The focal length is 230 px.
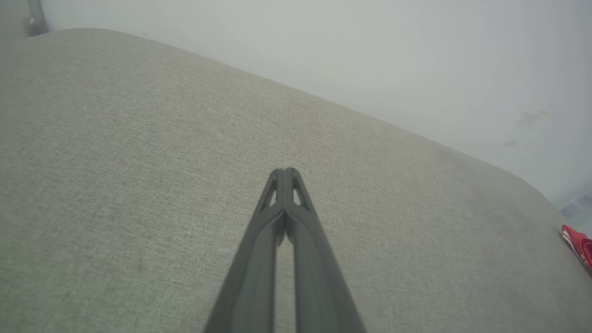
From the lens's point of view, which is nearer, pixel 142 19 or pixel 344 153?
pixel 344 153

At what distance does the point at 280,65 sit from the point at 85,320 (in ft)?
1.97

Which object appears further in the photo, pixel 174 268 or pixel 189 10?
pixel 189 10

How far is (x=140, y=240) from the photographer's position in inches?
6.34

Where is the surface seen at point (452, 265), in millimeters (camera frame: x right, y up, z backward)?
(167, -106, -243)

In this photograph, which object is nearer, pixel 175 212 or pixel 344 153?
pixel 175 212

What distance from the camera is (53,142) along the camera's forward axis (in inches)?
7.33

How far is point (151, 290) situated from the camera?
0.15m

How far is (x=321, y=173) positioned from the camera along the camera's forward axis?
0.27 metres

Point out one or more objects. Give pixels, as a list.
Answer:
- garment (583, 247)

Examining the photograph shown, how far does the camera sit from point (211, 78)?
1.171ft

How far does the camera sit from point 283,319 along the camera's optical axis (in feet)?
0.53

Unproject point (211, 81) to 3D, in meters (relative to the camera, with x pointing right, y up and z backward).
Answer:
(-0.131, 0.132, -0.348)

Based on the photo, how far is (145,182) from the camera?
19.0 cm

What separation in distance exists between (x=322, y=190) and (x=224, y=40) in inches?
20.33

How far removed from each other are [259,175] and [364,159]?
0.525 ft

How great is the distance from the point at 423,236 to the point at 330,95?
1.575 ft

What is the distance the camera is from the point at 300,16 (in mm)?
524
